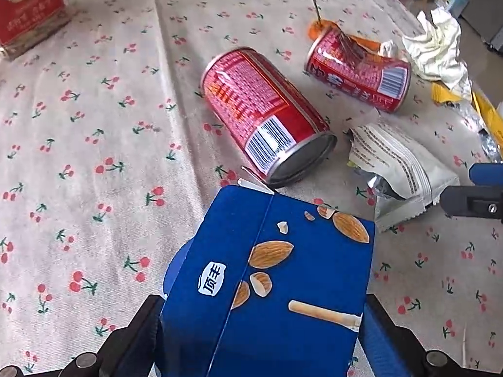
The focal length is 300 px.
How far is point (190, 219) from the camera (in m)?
0.169
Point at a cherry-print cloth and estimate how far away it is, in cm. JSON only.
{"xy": [35, 223], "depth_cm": 15.1}
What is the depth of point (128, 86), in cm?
19.8
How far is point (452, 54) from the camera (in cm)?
22.6
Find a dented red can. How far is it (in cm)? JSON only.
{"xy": [276, 126], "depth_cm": 15.3}
